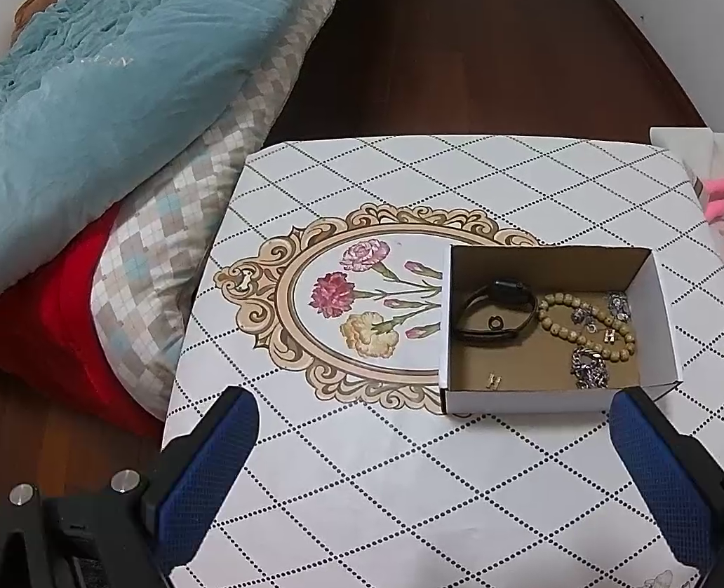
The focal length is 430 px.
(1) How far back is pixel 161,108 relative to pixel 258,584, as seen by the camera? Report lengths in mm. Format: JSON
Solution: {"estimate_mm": 167}
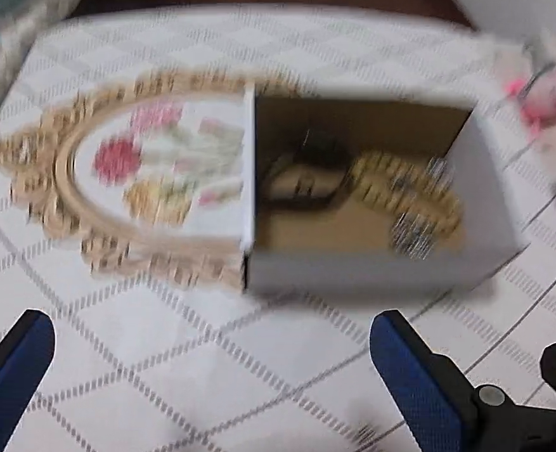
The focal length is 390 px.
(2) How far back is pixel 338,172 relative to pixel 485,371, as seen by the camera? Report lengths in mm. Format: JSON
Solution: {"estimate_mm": 63}
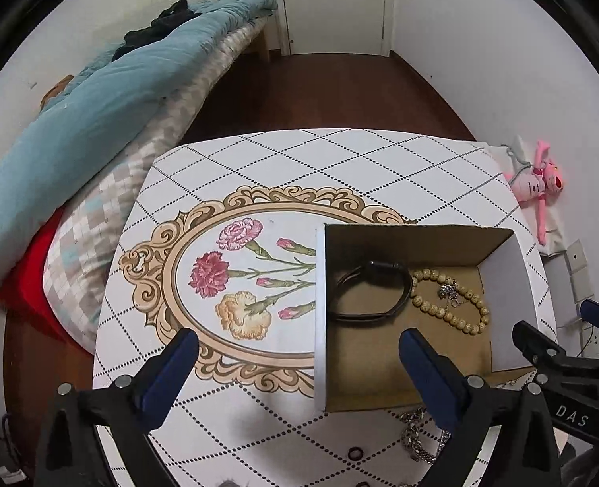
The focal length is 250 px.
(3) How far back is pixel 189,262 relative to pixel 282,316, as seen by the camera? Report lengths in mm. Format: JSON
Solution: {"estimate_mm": 33}
